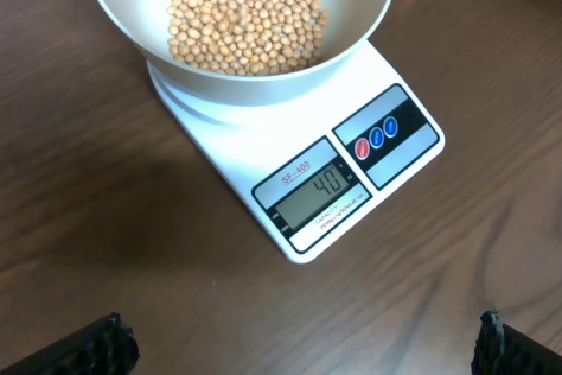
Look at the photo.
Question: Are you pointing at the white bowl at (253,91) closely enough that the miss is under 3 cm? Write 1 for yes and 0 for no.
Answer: 0

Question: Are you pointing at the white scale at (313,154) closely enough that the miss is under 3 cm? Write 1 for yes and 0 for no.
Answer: 1

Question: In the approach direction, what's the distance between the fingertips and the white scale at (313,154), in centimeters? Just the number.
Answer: 19.0

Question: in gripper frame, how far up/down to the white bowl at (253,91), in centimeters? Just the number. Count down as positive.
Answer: -3.6

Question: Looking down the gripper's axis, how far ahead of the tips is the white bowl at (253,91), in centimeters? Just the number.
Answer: 14.2

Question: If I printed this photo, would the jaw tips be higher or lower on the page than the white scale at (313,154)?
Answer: lower

